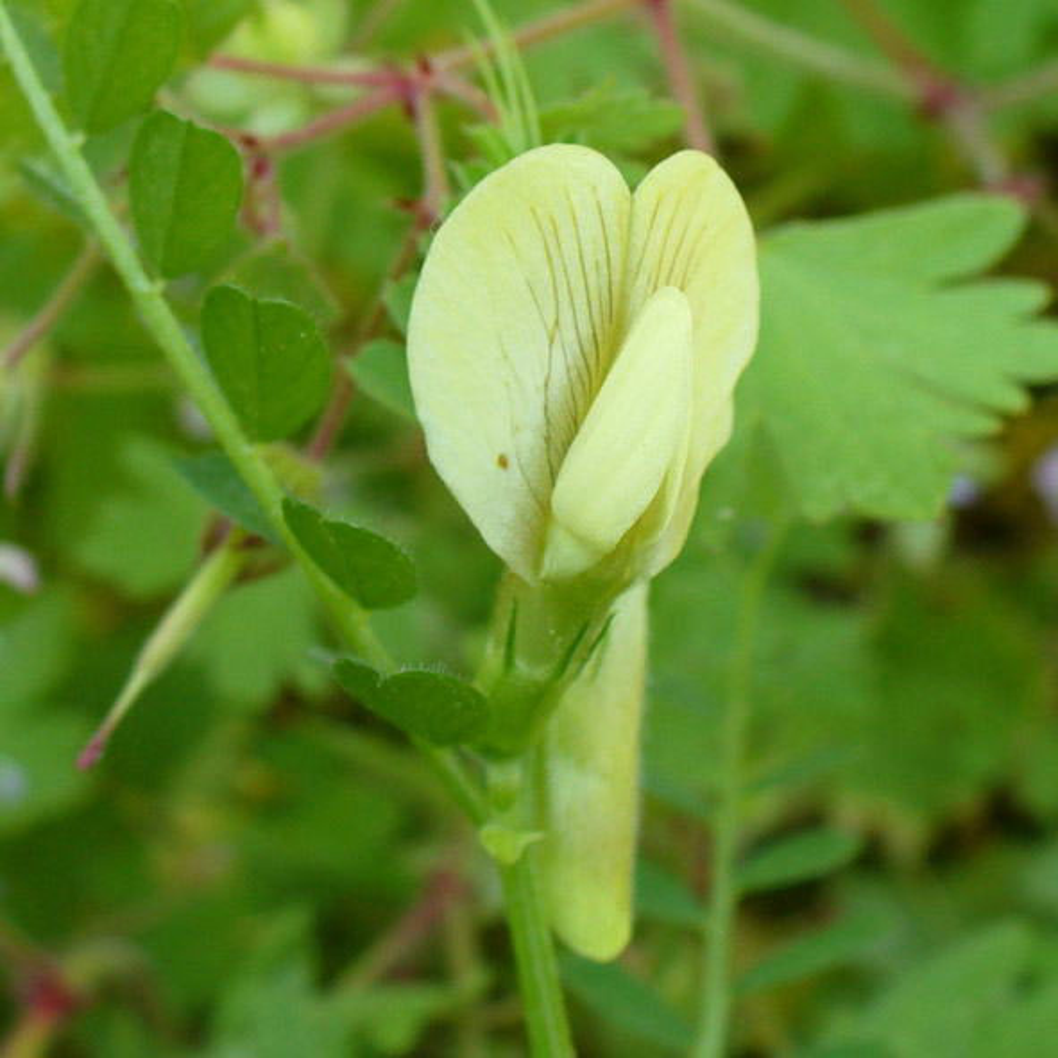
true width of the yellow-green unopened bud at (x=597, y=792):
4 mm
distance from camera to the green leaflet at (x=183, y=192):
110 mm
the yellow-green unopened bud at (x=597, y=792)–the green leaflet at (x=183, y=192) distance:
33 mm
